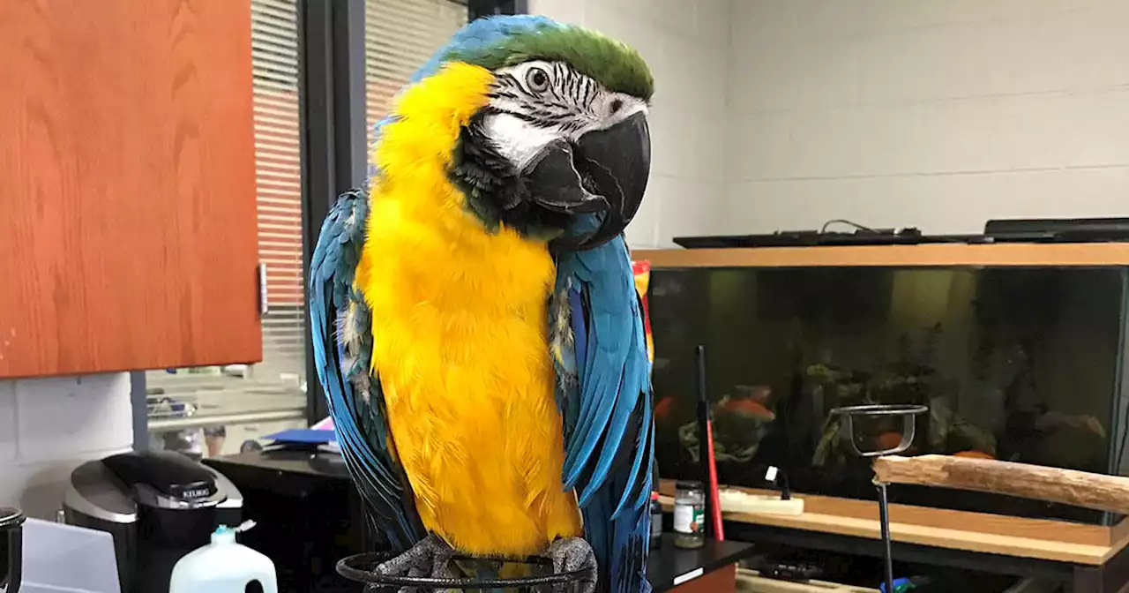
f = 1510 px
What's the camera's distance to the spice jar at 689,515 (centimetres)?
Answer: 257.4cm
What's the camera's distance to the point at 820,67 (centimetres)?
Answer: 349.4cm
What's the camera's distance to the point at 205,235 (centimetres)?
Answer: 176.7cm
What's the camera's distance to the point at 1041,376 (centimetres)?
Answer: 257.2cm
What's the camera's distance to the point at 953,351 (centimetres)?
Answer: 267.6cm
